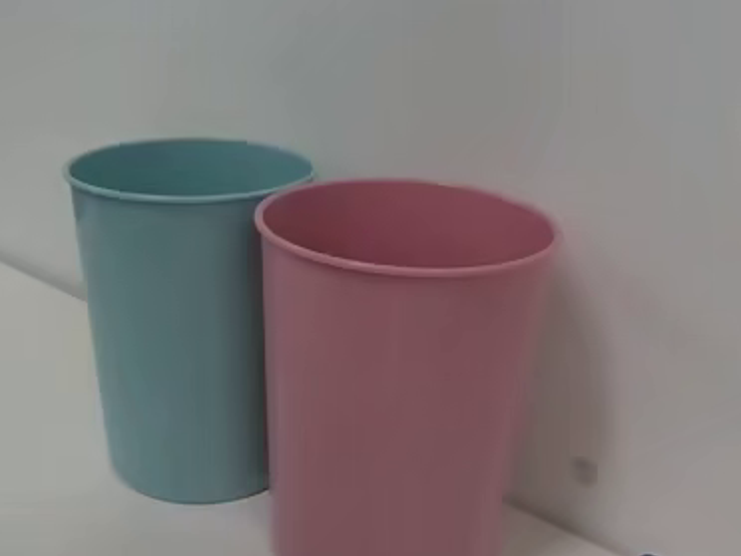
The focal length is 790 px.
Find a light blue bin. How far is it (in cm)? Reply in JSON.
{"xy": [172, 256], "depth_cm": 45.7}
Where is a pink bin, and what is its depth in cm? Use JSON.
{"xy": [401, 353], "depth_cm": 37.7}
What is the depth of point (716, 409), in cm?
44.8
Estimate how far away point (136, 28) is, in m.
0.651
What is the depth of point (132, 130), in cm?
70.0
